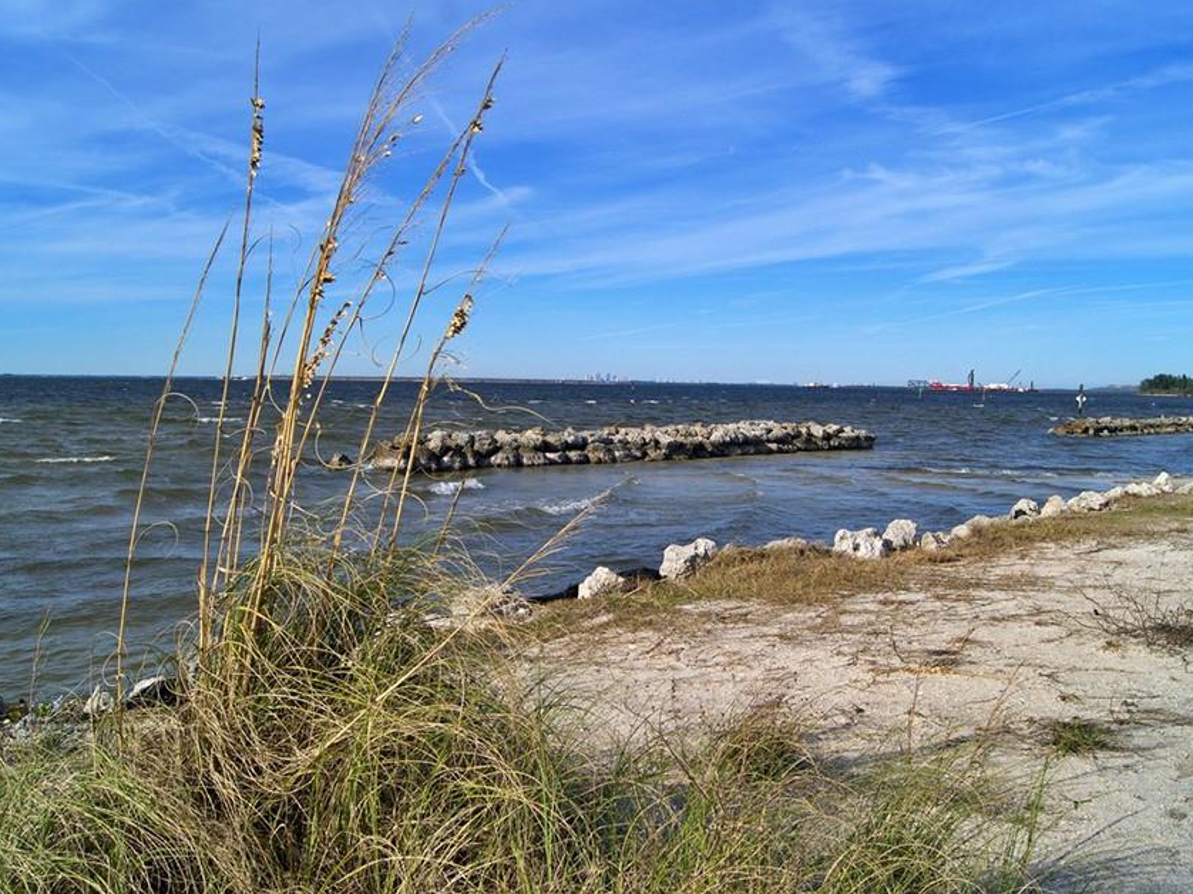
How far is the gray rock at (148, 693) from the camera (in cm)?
277.5
